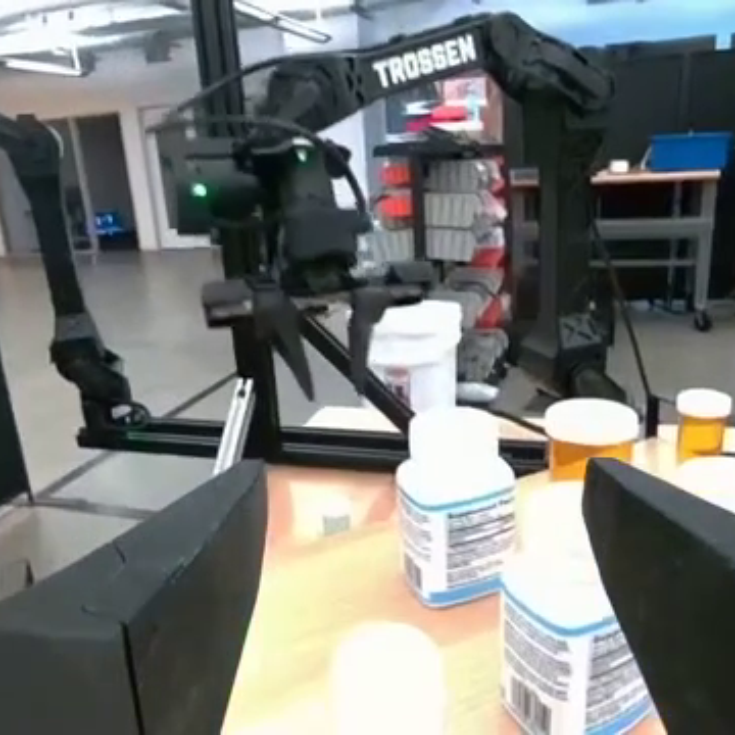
If a text caption were centered exactly between the white bottle near x=454, y=478 and the white cap near x=595, y=421, on which side of the caption would the white cap near x=595, y=421 be: left or right?
Answer:
right
If the white bottle near x=454, y=478 were slid straight toward the white cap near x=595, y=421, would it move left or right across the image?
Answer:
right
